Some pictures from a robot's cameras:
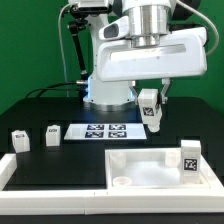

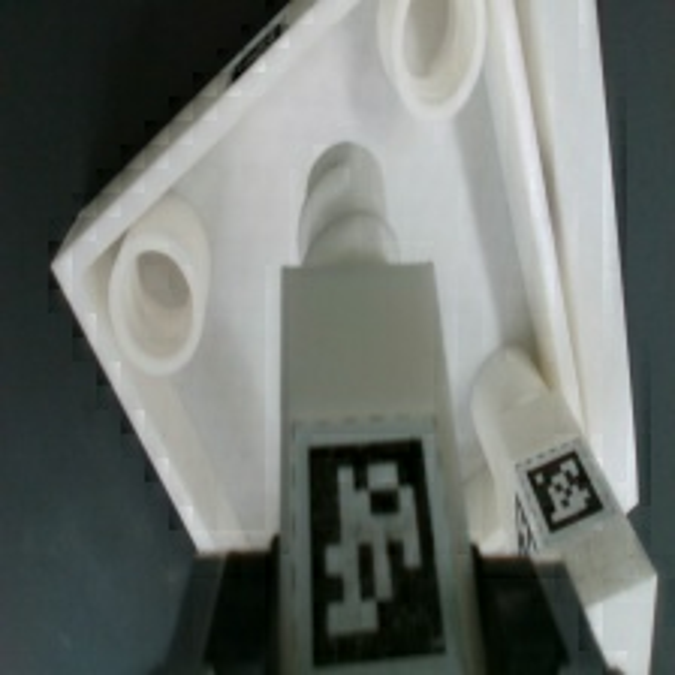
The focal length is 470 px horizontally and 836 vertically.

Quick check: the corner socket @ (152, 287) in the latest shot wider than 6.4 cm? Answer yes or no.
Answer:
No
